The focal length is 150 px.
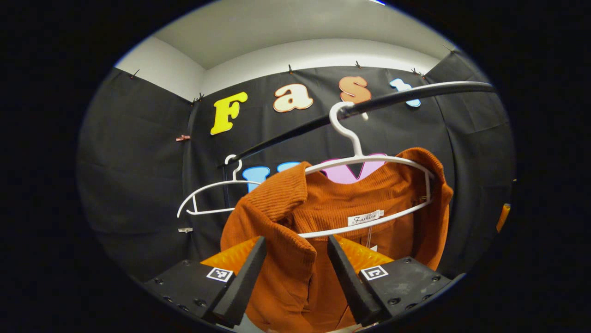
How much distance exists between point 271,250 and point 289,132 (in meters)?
0.225

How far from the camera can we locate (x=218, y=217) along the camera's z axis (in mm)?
790

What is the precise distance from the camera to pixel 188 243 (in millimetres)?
694

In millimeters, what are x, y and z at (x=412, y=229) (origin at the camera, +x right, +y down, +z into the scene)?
(224, 130, 190)

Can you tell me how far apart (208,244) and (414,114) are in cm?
171.8

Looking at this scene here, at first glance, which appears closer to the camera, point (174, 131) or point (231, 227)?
point (231, 227)

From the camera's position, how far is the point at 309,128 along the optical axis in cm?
24.4

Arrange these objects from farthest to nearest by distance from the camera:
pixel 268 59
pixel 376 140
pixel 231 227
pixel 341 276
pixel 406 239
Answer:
pixel 268 59, pixel 376 140, pixel 406 239, pixel 231 227, pixel 341 276

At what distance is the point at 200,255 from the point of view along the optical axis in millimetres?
727

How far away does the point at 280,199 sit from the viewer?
144mm

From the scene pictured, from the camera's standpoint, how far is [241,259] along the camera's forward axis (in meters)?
0.087

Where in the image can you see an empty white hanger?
(208,199)

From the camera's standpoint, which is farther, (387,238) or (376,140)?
(376,140)

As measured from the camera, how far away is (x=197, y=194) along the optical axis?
840 millimetres

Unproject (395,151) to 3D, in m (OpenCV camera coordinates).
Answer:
(0.547, -0.111, 0.661)

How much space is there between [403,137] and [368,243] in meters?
0.767

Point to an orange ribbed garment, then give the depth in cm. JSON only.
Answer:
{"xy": [351, 203], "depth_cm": 20.1}

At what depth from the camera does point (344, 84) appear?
798mm

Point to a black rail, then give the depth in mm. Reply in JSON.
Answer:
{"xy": [407, 94], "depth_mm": 126}
